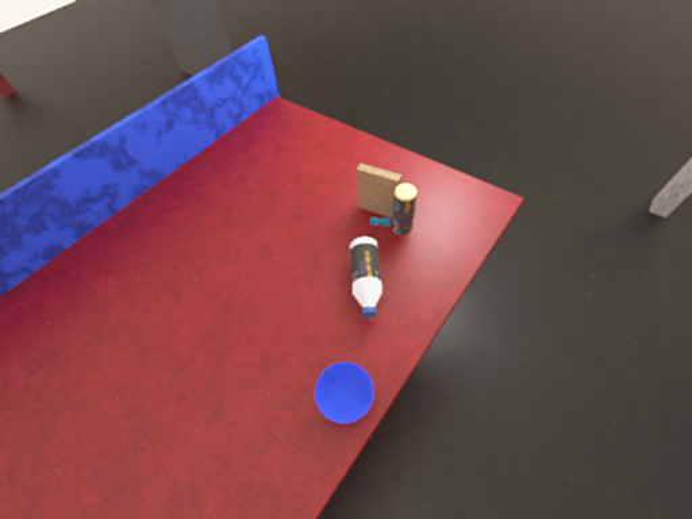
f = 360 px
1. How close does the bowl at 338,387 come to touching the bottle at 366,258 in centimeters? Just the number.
11
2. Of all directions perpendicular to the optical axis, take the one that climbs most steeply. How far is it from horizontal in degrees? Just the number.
34
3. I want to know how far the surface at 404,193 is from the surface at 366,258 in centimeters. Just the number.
17
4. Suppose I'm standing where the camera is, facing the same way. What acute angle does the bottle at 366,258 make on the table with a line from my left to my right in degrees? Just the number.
88
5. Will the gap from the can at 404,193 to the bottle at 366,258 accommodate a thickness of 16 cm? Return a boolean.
False
